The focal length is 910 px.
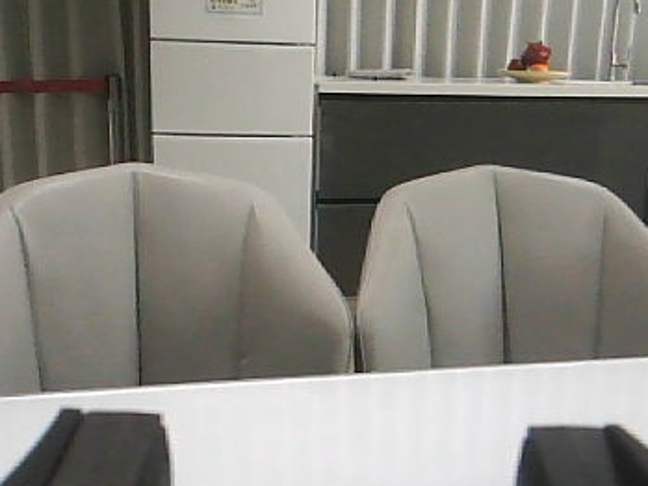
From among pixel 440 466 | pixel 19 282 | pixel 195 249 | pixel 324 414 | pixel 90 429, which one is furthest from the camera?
pixel 195 249

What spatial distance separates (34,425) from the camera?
30.76 inches

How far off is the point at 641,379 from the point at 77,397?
55.8cm

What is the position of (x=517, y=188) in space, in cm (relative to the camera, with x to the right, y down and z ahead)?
(27.5, -7.8, 129.1)

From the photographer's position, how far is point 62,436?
0.347 ft

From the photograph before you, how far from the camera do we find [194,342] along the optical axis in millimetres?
1153

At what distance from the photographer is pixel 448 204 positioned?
125.1cm

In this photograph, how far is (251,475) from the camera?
2.308ft

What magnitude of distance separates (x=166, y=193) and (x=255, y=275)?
0.523ft

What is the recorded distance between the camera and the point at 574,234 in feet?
4.13

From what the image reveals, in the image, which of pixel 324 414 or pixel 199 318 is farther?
pixel 199 318

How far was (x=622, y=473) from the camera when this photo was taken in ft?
0.33

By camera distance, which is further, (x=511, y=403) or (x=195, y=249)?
(x=195, y=249)

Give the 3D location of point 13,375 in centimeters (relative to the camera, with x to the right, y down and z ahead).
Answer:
(-35.4, 15.2, 104.8)

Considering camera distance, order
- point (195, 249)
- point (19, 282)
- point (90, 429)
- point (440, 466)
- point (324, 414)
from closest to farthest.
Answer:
point (90, 429)
point (440, 466)
point (324, 414)
point (19, 282)
point (195, 249)

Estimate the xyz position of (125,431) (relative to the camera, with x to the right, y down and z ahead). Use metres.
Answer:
(-0.024, 0.022, 0.108)

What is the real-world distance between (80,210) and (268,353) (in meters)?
0.29

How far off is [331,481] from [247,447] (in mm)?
90

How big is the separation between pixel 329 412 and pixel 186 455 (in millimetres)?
148

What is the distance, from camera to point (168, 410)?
2.696ft

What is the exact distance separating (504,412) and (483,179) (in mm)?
528

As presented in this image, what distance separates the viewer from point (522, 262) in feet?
4.15
